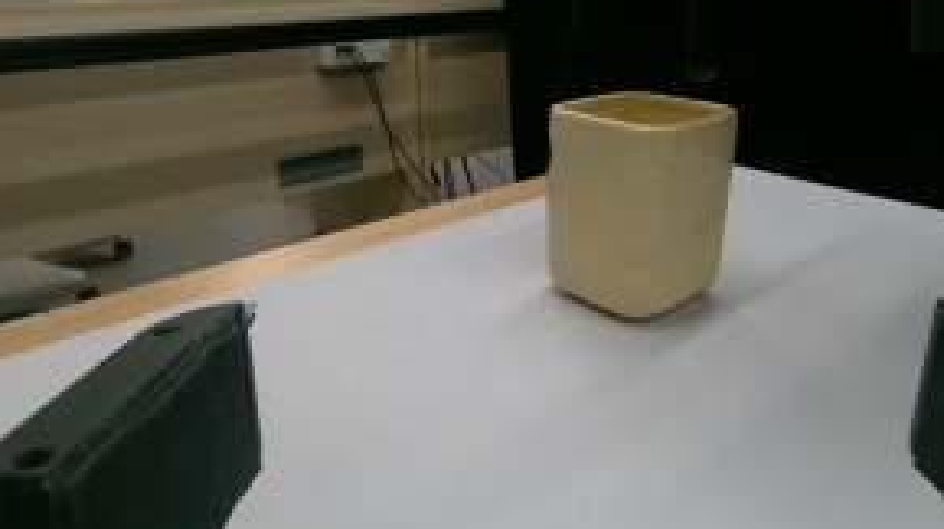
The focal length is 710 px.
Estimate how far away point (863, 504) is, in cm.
26.3
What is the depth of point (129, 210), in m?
1.39
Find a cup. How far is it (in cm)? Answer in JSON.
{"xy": [638, 204], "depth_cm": 36.1}
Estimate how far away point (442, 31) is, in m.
1.44
